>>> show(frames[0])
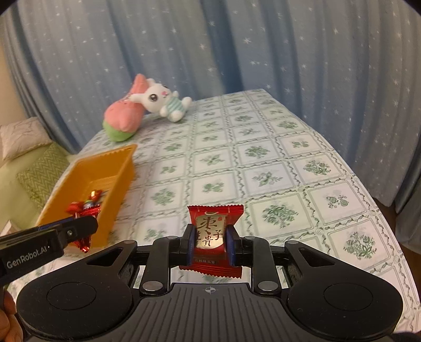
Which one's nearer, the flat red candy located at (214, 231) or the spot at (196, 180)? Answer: The flat red candy located at (214, 231).
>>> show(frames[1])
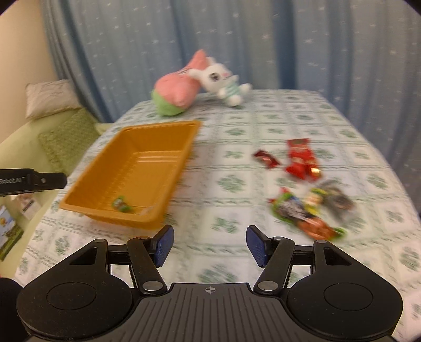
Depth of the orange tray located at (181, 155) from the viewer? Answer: About 32.0 cm.
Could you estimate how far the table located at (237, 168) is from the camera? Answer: About 37.1 cm.
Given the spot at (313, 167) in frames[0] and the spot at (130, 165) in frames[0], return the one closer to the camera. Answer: The spot at (313, 167) in frames[0].
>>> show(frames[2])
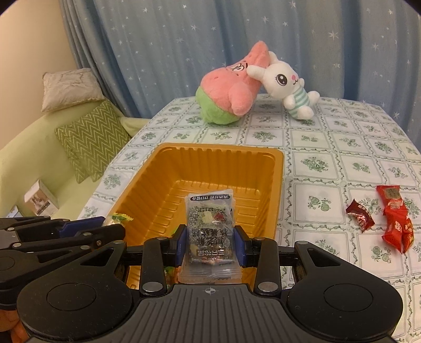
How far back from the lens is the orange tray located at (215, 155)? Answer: About 30.6 cm.
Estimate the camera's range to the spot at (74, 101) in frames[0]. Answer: About 100.4 cm.
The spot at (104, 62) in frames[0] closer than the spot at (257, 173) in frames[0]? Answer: No.
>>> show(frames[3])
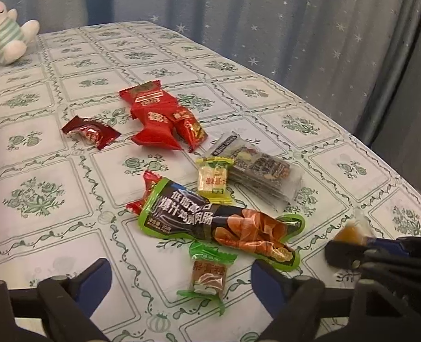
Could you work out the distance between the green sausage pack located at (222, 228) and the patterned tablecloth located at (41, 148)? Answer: About 18.5 cm.
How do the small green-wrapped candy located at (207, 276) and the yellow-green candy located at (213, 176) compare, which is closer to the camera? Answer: The small green-wrapped candy.
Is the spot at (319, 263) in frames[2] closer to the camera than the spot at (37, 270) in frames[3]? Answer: Yes.
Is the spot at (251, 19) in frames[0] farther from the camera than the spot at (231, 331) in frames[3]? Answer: Yes.
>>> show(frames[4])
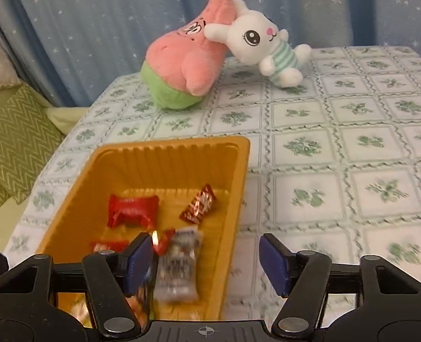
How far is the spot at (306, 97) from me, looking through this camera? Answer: About 47.9 cm.
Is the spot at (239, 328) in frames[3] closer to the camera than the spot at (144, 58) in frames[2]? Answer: Yes.
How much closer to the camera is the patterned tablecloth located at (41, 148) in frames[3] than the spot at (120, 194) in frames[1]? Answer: 12.4 cm.
